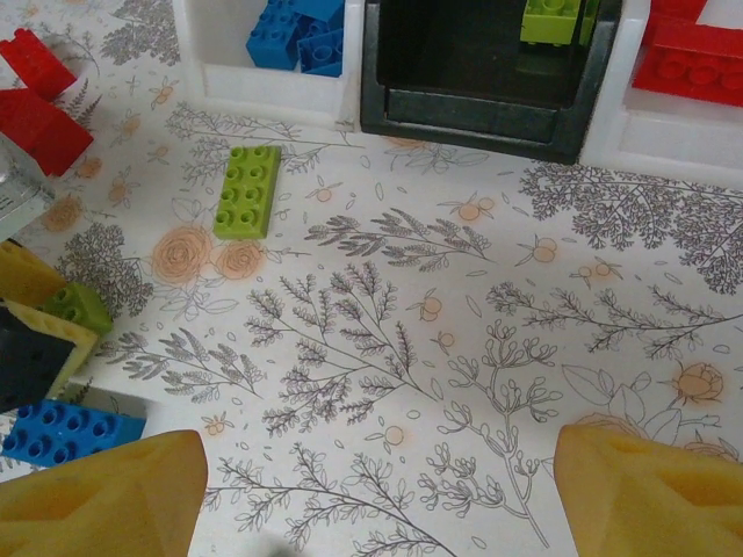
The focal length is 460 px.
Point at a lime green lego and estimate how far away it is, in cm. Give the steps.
Pixel: (246, 200)
Endpoints: (223, 187), (272, 197)
Size in pixels = √((272 - 223)² + (197 - 187)²) = 50 px
Actual size ≈ 3.2 cm
Distance from the camera = focal length × actual size / size in pixels = 460 × 3.2 / 50 = 29.4 cm
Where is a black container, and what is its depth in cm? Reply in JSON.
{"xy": [449, 74], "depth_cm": 29.7}
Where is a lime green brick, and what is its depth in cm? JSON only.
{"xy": [548, 22], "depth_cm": 27.8}
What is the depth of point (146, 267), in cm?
28.7
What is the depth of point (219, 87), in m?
0.283
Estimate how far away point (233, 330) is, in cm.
26.0
